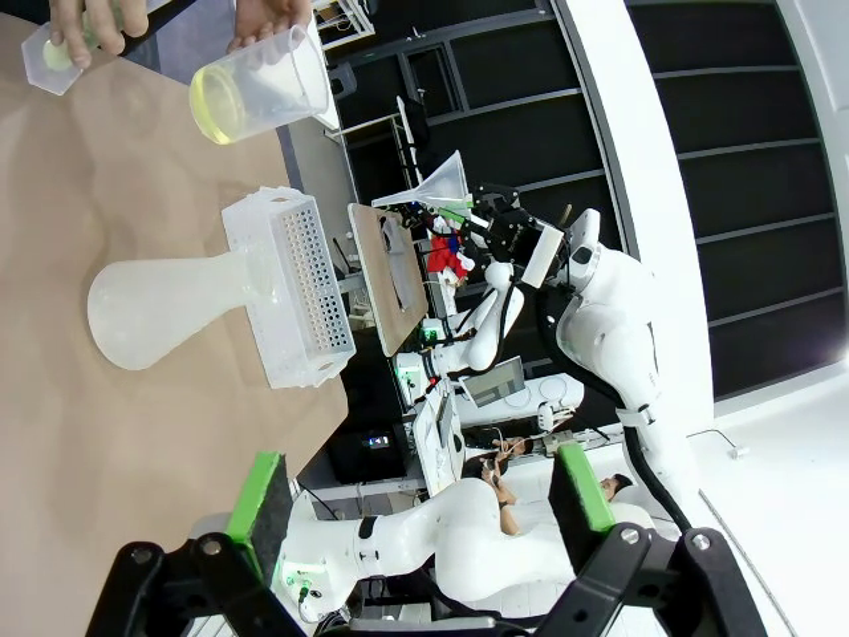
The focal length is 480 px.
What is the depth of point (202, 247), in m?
0.565
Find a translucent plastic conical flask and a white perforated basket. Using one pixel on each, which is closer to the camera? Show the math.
Translucent plastic conical flask: pixel (149, 305), depth ≈ 35.0 cm
White perforated basket: pixel (299, 321), depth ≈ 82.2 cm
Depths: 35.0 < 82.2
Answer: translucent plastic conical flask
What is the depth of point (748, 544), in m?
2.675
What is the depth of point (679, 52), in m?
3.765
